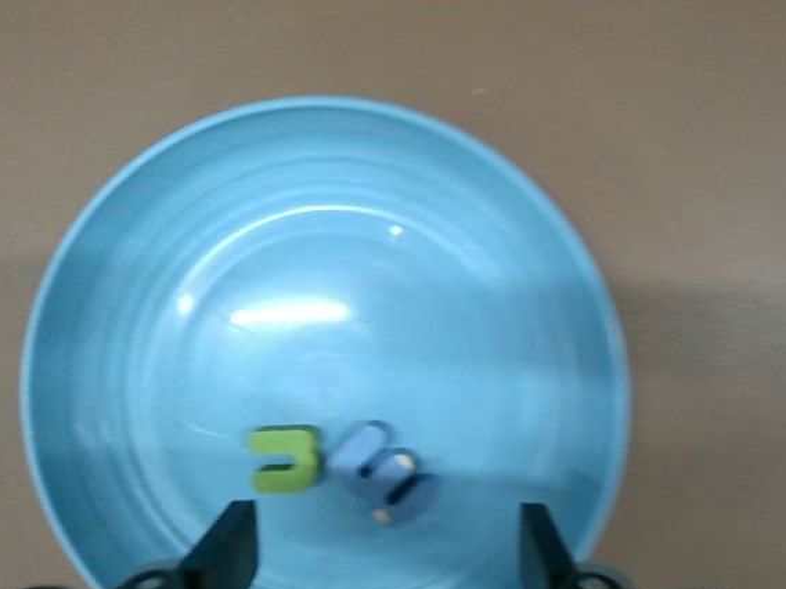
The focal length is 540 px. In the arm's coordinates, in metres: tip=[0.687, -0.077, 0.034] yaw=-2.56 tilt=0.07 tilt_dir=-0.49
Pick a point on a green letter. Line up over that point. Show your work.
Green letter: at (285, 461)
Spot straight below the gripper: (394, 511)
Error right in the picture ≈ -0.040 m
Error up in the picture ≈ 0.018 m
Picture right, in the arm's axes = (cos(yaw), sin(yaw)) = (cos(-2.56), sin(-2.56)) = (-0.836, -0.549)
Picture up, in the arm's axes = (-sin(yaw), cos(yaw)) = (0.549, -0.836)
Move = error right × picture right + error up × picture up = -0.040 × (-0.836, -0.549) + 0.018 × (0.549, -0.836) = (0.043, 0.007) m
New position = tip + move = (0.687, -0.077) + (0.043, 0.007) = (0.730, -0.070) m
Length of the move = √(0.043² + 0.007²) = 0.044 m
Lined up before moving (within 0.02 m)? 0.044 ≥ 0.02, so no
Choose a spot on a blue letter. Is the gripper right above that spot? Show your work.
Blue letter: at (385, 474)
Spot straight below the gripper: (394, 511)
Error right in the picture ≈ -0.003 m
Error up in the picture ≈ 0.013 m
Picture right, in the arm's axes = (cos(yaw), sin(yaw)) = (cos(-2.56), sin(-2.56)) = (-0.836, -0.549)
Picture up, in the arm's axes = (-sin(yaw), cos(yaw)) = (0.549, -0.836)
Move = error right × picture right + error up × picture up = -0.003 × (-0.836, -0.549) + 0.013 × (0.549, -0.836) = (0.010, -0.009) m
New position = tip + move = (0.687, -0.077) + (0.010, -0.009) = (0.697, -0.086) m
Length of the move = √(0.010² + (-0.009)²) = 0.013 m
Lined up (within 0.02 m)? 0.013 < 0.02, so yes
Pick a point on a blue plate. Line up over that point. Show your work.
Blue plate: at (321, 249)
Spot straight below the gripper: (394, 511)
Error right in the picture ≈ -0.024 m
Error up in the picture ≈ 0.093 m
Picture right, in the arm's axes = (cos(yaw), sin(yaw)) = (cos(-2.56), sin(-2.56)) = (-0.836, -0.549)
Picture up, in the arm's axes = (-sin(yaw), cos(yaw)) = (0.549, -0.836)
Move = error right × picture right + error up × picture up = -0.024 × (-0.836, -0.549) + 0.093 × (0.549, -0.836) = (0.071, -0.065) m
New position = tip + move = (0.687, -0.077) + (0.071, -0.065) = (0.758, -0.142) m
Length of the move = √(0.071² + (-0.065)²) = 0.096 m
Lined up before moving (within 0.02 m)? 0.096 ≥ 0.02, so no
